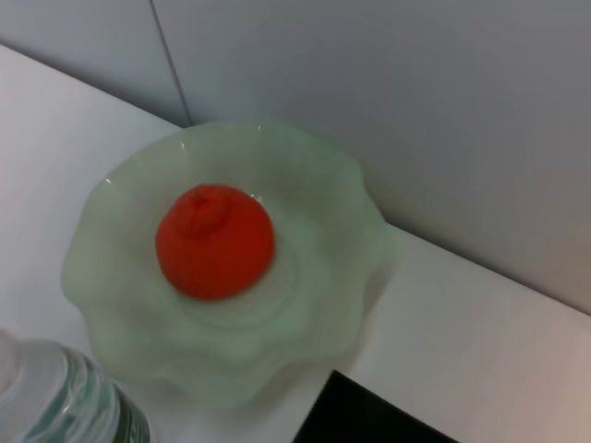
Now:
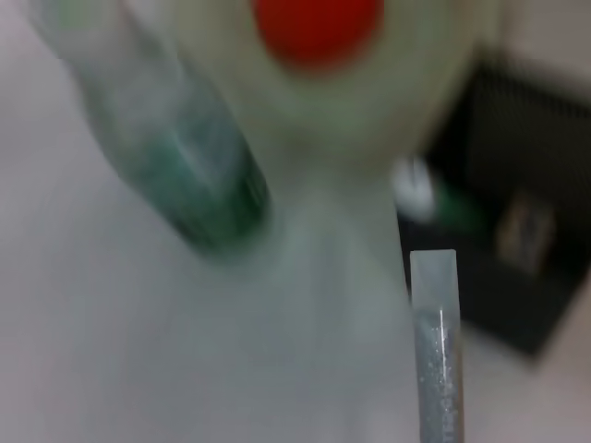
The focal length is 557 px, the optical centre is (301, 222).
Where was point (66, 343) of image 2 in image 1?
out of view
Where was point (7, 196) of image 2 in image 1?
out of view
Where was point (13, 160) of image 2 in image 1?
out of view
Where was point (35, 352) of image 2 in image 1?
out of view
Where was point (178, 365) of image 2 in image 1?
out of view
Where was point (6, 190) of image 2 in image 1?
out of view
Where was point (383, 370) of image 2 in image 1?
out of view
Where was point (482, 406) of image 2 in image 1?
out of view
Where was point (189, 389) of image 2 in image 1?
out of view
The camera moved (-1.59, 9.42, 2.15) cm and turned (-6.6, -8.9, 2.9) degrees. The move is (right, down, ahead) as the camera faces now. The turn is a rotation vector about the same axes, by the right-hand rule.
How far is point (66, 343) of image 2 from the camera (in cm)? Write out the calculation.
Match in image 1: out of view, so can't triangulate
Depth by eye ≈ 35.6 cm
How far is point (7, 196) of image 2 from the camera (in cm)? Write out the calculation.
Match in image 1: out of view, so can't triangulate
Depth by eye ≈ 41.9 cm
